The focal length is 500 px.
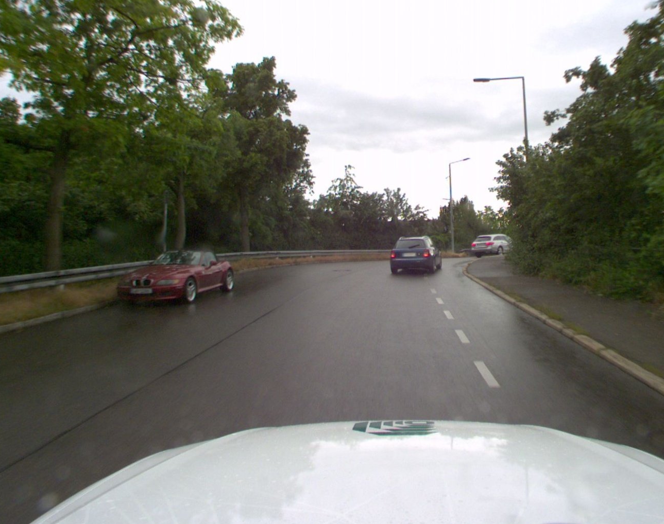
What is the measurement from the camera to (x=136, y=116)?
46.2 feet

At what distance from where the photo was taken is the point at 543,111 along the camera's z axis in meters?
12.6

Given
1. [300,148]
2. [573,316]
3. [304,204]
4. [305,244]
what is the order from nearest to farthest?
[573,316] < [300,148] < [305,244] < [304,204]

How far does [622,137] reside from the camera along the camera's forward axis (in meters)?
11.4

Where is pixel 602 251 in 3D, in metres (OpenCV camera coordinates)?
(7.21, -0.25, 12.57)

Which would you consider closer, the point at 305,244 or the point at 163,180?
the point at 163,180

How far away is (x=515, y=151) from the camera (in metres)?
18.6

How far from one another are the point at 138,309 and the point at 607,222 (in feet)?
37.7

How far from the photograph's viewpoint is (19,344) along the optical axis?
9813 millimetres

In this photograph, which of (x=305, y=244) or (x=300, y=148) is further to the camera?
(x=305, y=244)

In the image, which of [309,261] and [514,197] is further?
[309,261]

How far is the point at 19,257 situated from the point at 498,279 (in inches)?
560

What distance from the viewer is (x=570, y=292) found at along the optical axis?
1076 centimetres

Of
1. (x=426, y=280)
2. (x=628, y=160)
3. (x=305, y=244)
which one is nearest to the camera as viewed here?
(x=628, y=160)

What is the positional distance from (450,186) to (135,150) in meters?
32.8

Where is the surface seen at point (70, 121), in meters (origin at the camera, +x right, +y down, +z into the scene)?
(-5.48, -2.97, 11.13)

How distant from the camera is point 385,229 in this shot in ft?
138

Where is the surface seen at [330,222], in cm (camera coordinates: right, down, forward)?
(4, -285, 3625)

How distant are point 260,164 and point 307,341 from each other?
1580cm

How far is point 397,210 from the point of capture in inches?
1685

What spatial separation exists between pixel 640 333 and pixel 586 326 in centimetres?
75

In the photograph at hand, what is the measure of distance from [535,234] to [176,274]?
13998 mm

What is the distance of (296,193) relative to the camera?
113 ft
